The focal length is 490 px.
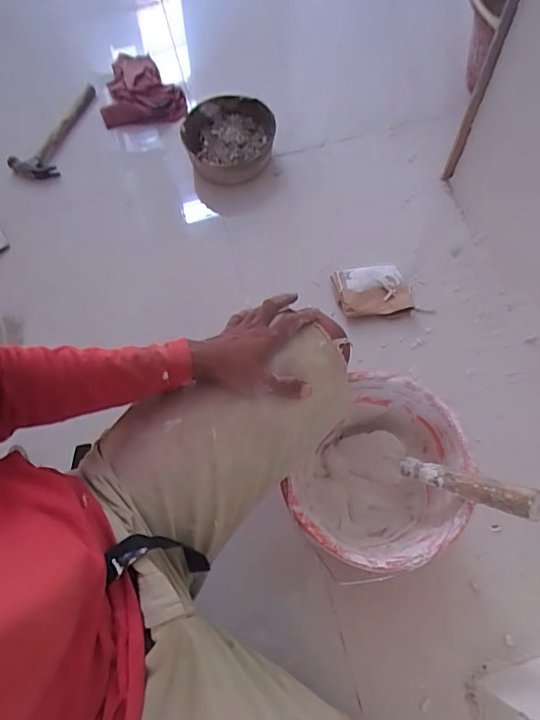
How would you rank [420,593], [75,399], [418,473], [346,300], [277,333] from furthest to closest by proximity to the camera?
[346,300] > [420,593] > [418,473] > [277,333] > [75,399]

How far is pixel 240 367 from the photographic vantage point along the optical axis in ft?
1.730

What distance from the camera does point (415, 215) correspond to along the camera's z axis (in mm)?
1016

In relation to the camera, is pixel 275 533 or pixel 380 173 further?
pixel 380 173

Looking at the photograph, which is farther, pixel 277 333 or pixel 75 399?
pixel 277 333

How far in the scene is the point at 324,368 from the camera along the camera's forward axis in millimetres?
598

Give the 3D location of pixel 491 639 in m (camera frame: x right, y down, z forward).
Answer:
(0.304, 0.383, 0.672)

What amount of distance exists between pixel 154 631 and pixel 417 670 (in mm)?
422

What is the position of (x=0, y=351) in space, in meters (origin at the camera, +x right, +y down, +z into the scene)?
(-0.261, -0.008, 0.475)

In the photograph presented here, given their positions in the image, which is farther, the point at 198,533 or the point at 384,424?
the point at 384,424

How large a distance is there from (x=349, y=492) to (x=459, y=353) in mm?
310

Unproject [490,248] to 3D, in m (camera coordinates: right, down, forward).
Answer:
(0.412, -0.208, 0.918)

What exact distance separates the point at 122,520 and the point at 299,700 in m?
0.287

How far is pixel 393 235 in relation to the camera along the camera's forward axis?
41.74 inches

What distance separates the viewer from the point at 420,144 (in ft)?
3.311

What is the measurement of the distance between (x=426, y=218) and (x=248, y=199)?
380mm

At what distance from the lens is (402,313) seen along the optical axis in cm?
86.9

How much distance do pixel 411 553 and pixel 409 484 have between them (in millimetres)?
157

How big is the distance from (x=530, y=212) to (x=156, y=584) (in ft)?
2.925

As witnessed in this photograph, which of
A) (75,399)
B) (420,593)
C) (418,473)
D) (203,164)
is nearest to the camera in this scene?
(75,399)

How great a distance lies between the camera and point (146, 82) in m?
1.143

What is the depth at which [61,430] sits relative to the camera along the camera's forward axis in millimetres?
809

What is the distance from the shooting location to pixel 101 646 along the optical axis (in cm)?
41.8
